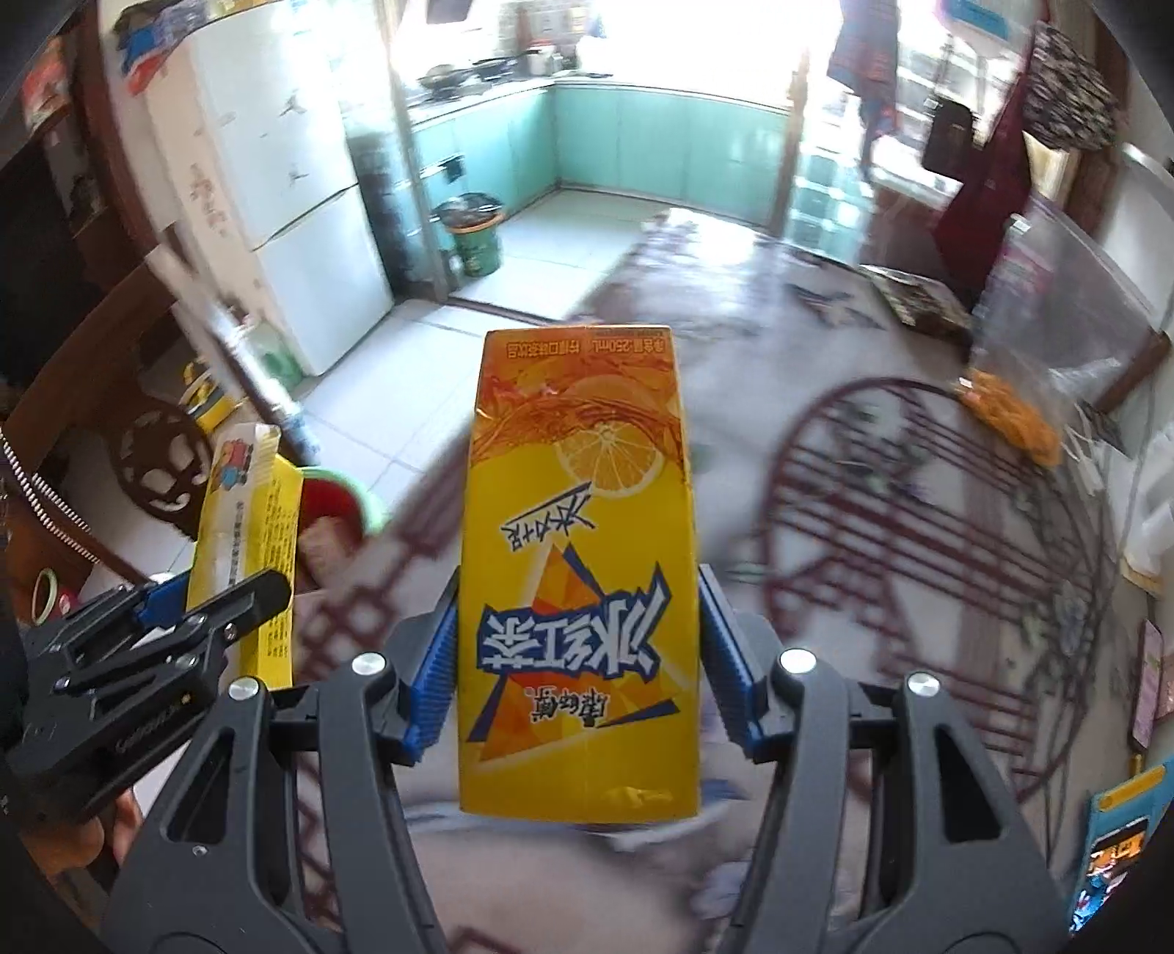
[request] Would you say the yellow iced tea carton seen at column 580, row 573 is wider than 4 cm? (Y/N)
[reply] Y.
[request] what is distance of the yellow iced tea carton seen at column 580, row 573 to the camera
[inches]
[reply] About 4.0 in.
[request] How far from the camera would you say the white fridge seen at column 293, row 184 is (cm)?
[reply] About 105.3 cm.
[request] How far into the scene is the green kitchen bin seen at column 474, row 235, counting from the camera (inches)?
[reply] About 67.9 in.
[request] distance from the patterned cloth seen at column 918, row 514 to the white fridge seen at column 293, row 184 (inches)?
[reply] About 68.4 in.
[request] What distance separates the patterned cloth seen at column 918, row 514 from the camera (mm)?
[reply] About 296 mm.
